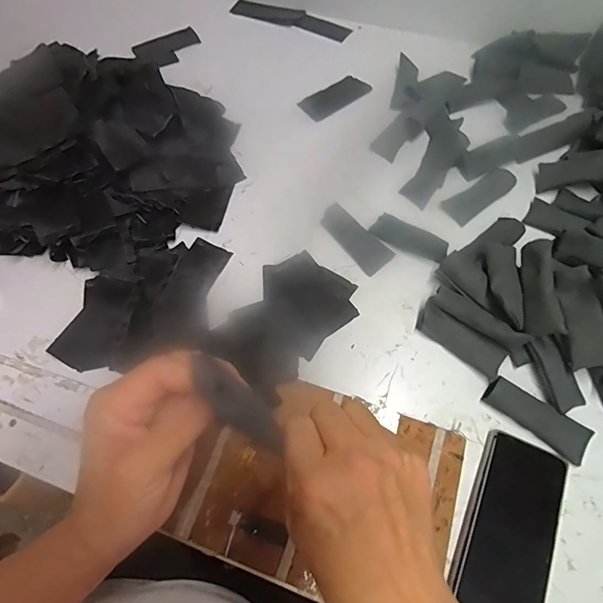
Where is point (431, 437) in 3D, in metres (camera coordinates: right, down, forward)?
(0.132, 0.138, 0.410)

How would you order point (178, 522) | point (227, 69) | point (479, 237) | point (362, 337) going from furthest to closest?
point (227, 69), point (479, 237), point (362, 337), point (178, 522)

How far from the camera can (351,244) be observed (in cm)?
52.7

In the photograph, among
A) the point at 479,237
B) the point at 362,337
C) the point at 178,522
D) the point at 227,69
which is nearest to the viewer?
the point at 178,522

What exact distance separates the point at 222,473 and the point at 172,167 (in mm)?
391

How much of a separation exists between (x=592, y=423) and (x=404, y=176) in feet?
1.230

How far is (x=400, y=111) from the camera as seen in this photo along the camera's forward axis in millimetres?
626

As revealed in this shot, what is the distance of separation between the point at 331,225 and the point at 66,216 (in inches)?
12.83

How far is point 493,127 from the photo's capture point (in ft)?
1.976

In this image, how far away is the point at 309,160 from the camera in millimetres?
608

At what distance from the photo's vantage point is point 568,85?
0.643m

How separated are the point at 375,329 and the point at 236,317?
16.5cm

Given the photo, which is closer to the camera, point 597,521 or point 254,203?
point 597,521

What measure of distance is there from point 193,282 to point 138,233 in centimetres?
10.9

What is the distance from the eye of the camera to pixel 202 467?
0.404 meters

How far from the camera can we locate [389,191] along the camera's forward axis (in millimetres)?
562

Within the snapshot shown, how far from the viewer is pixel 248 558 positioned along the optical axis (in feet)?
1.216

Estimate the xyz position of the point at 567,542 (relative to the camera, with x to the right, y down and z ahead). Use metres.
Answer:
(0.249, 0.225, 0.377)

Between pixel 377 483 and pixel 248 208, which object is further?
pixel 248 208

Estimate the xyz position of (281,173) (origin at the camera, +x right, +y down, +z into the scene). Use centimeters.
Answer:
(-3.0, -18.8, 59.3)

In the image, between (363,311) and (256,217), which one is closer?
(363,311)

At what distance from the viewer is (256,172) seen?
0.592 metres

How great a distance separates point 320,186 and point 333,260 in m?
0.129
